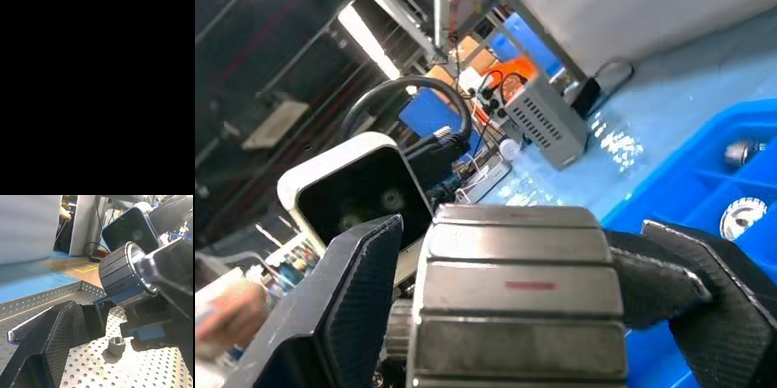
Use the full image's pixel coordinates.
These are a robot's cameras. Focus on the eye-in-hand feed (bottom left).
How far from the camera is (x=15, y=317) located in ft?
1.127

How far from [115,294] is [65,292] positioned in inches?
16.11

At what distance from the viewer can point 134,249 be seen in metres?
0.091

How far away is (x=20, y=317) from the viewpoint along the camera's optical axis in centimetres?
34.8

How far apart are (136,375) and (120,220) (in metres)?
0.250

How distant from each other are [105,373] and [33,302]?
0.237m

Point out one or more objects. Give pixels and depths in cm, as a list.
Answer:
- small slippery roller [117, 344]: 29.7 cm

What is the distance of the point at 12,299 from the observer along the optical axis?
34.0 centimetres

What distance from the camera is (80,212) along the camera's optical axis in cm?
90.7

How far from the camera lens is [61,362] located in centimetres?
7.4

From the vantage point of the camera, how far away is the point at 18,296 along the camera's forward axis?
41.5 cm

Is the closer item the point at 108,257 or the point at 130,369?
the point at 108,257

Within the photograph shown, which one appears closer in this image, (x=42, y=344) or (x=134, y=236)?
(x=42, y=344)

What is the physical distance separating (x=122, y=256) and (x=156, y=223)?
0.215 feet

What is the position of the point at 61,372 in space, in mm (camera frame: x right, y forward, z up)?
(-16, 73, -37)

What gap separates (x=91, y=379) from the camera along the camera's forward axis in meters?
0.245

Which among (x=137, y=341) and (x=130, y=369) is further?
(x=130, y=369)

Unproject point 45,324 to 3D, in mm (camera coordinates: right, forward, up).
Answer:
(-23, 73, -15)
